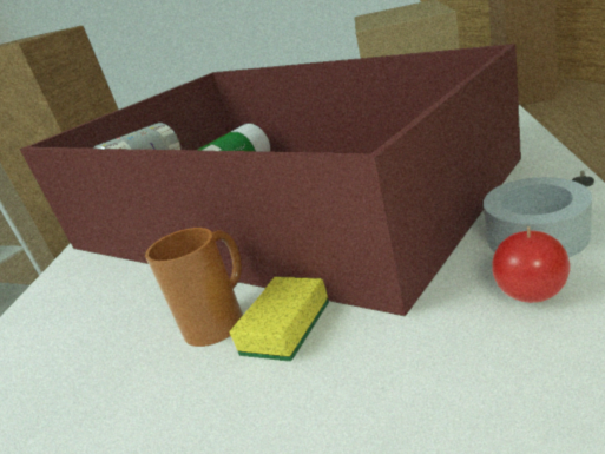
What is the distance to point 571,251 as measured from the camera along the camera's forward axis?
1.721 ft

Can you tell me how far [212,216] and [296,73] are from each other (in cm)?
42.5

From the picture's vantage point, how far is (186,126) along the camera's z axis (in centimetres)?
102.6

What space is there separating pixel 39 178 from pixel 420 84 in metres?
0.59

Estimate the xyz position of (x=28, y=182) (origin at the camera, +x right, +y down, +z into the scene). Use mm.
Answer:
(-1218, -198, 2519)

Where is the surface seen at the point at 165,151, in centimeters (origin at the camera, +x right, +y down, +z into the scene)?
(-15.2, -8.4, 61.4)

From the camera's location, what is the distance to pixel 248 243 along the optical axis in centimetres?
60.4

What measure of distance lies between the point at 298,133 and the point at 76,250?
1.418ft

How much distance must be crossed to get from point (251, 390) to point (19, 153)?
2.35 metres

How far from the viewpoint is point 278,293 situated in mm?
552

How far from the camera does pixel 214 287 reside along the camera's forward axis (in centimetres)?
53.7

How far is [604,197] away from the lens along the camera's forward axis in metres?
0.61

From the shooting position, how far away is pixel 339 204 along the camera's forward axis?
0.49 m

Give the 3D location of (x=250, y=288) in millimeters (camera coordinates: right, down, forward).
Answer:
(-61, 74, 638)

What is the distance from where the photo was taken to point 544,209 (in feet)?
1.96

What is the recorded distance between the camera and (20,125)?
239.7cm
